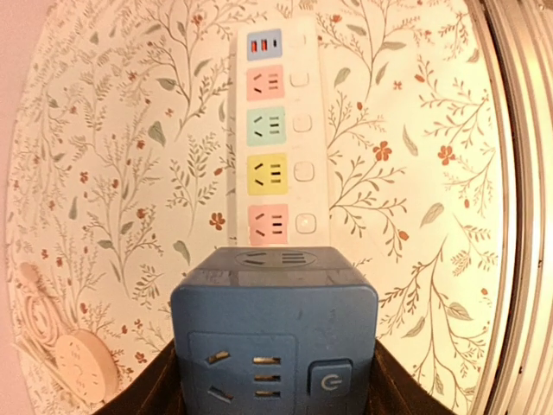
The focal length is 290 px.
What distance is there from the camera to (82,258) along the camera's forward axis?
1.049 feet

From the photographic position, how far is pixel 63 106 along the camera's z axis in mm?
345

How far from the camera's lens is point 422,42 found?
0.815 feet

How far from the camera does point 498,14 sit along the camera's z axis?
228 mm

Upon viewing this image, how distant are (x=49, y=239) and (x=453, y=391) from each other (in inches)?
21.14

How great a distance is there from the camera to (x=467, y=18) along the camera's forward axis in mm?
237

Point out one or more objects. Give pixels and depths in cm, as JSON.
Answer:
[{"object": "blue cube", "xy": [275, 321], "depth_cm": 7.5}]

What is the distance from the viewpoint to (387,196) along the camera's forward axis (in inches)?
9.87

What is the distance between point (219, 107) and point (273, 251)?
209 mm

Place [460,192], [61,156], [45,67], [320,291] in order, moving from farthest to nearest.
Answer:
1. [45,67]
2. [61,156]
3. [460,192]
4. [320,291]

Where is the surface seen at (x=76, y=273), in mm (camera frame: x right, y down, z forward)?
(-260, 93, 322)

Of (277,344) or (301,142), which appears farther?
(301,142)

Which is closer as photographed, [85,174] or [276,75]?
[276,75]

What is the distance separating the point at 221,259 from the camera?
0.108 m

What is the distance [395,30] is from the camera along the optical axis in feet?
0.836

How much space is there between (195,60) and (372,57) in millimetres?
192

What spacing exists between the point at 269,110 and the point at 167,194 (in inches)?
5.45

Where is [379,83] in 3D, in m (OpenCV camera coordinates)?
(0.102, -0.115, 0.257)
